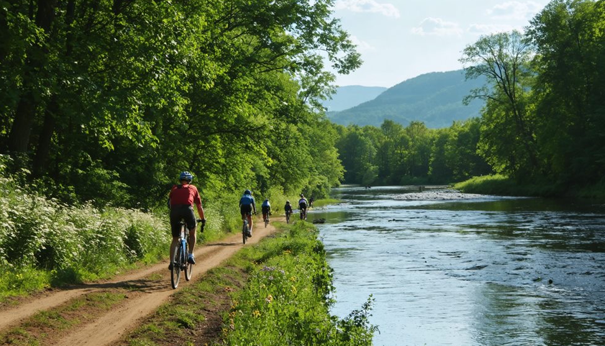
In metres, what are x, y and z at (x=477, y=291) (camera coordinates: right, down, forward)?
(5.05, 3.41, 16.24)

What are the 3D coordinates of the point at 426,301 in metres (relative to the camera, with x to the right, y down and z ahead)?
(3.31, 3.43, 15.00)

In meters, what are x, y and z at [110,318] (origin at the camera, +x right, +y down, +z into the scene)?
(-3.12, 2.38, 9.14)

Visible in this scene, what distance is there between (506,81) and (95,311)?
69974 millimetres

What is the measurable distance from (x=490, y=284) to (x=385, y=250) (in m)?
8.03

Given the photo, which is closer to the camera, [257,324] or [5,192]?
[257,324]

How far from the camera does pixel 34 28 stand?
1245 cm

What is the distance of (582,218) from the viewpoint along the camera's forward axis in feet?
109

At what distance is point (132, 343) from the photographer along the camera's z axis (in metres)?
7.81

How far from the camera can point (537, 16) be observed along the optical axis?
57.9m

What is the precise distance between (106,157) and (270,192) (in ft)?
93.4

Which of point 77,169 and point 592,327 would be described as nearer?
point 592,327

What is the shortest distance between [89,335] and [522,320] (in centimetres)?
935

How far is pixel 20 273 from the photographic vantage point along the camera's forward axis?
1030 cm

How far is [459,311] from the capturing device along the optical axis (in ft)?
45.8

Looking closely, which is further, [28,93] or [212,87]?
[212,87]

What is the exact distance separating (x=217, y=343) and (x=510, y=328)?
23.3ft

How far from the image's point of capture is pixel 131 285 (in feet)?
38.5

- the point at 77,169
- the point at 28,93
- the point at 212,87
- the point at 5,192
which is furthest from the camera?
the point at 212,87

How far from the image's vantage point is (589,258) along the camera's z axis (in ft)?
65.5

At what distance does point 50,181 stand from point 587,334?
14.1 metres

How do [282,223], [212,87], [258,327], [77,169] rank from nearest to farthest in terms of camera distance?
[258,327] → [77,169] → [212,87] → [282,223]

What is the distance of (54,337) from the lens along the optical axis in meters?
7.87
